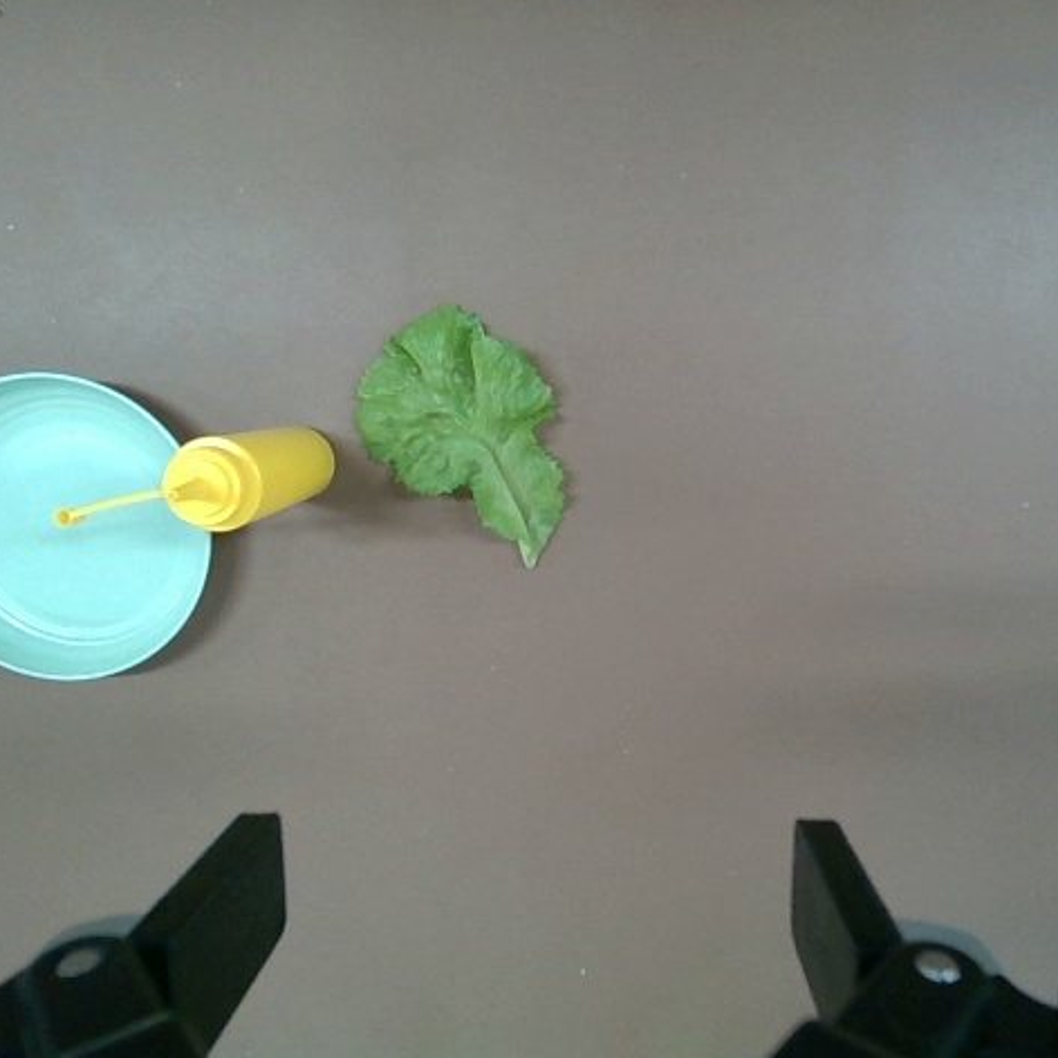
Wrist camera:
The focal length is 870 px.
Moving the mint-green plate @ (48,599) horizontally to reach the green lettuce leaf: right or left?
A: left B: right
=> B: right
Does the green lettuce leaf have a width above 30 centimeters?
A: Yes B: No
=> B: No
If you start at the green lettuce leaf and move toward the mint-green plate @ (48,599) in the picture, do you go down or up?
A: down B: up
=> A: down
